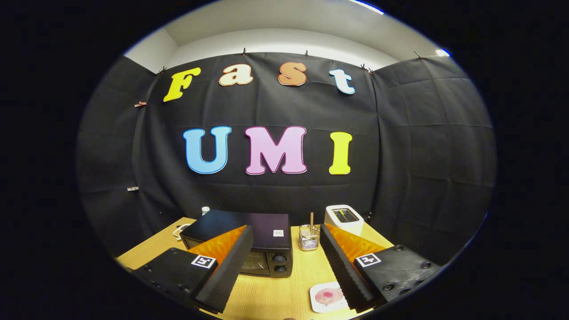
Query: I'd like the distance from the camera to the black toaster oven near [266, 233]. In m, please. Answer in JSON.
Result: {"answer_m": 0.366}
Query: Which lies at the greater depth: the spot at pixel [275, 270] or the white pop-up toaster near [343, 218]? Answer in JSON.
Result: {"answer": "white pop-up toaster near [343, 218]"}
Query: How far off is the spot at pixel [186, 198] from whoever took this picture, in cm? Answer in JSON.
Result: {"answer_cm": 77.2}
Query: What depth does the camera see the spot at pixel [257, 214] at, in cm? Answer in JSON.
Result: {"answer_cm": 51.0}
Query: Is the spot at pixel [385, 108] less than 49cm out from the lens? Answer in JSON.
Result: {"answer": false}
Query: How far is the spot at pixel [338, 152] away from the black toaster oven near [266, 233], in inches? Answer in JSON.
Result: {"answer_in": 28.9}
